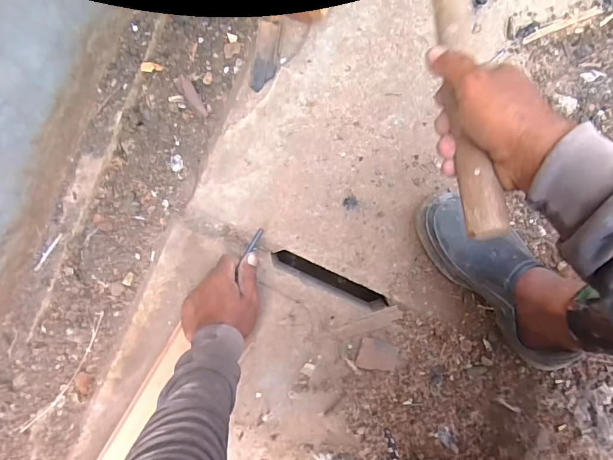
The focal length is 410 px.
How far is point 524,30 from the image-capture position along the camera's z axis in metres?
0.585

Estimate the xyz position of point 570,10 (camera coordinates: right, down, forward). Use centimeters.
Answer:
(37.5, -31.3, 58.4)

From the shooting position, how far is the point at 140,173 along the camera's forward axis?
2.168 ft

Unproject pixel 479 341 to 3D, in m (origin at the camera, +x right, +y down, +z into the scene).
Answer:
(0.256, 0.165, 0.607)

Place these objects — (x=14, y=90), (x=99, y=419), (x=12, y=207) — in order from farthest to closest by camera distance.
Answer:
1. (x=99, y=419)
2. (x=12, y=207)
3. (x=14, y=90)

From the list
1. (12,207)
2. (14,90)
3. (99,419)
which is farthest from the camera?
(99,419)

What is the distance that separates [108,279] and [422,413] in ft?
1.748

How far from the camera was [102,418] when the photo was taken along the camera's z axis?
2.146 ft

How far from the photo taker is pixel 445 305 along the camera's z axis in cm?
61.5

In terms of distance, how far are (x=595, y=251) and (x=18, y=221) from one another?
0.703 m

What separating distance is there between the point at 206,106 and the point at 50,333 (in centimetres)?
45.4

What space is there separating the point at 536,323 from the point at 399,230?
21.4 cm

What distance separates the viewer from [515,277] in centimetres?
50.7

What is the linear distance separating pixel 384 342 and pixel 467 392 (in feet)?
0.459

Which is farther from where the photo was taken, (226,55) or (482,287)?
(226,55)

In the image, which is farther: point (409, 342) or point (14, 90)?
point (409, 342)

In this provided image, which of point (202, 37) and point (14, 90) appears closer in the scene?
point (14, 90)

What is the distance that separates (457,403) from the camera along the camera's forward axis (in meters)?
0.609

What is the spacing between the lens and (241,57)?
63.3cm

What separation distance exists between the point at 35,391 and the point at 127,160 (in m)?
0.409

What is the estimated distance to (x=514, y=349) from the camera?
58.5 cm

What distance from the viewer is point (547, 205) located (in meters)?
0.310

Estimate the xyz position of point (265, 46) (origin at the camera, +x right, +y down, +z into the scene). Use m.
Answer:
(-0.061, -0.270, 0.604)
